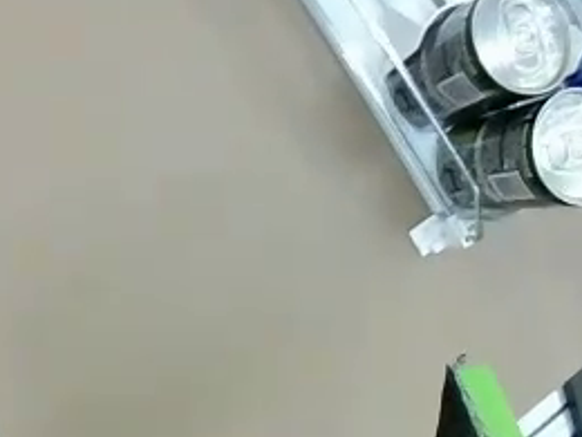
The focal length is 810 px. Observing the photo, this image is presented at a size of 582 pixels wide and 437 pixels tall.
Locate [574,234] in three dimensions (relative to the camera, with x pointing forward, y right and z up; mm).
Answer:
(492, 179, -11)

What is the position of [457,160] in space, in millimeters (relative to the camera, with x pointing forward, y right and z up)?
(415, 87, 29)

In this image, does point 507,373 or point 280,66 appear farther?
point 507,373

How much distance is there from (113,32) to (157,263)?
0.128 meters

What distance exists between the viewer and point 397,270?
18.28 inches

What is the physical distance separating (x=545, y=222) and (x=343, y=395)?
0.531 ft

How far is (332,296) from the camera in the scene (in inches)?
17.94

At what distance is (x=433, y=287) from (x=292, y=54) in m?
0.156

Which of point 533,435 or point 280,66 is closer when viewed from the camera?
point 280,66

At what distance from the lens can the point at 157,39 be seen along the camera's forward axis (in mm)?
432

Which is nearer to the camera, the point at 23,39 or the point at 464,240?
the point at 23,39

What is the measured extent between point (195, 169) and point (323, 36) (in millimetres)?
104

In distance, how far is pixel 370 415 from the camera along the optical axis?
18.17 inches

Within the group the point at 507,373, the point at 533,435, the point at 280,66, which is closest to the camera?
the point at 280,66

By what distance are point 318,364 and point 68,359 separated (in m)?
0.139

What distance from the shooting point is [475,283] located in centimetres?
47.6

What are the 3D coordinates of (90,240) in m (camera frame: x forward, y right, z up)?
(0.424, -0.107, -0.012)

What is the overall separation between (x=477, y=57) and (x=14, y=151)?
0.243 metres

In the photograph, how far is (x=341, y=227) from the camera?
0.456 m

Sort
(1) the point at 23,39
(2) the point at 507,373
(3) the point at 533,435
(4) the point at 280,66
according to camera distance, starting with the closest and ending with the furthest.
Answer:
(1) the point at 23,39
(4) the point at 280,66
(2) the point at 507,373
(3) the point at 533,435

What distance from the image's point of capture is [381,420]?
0.463 metres

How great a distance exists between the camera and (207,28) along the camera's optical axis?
0.438 meters

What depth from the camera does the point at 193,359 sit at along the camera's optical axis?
438mm
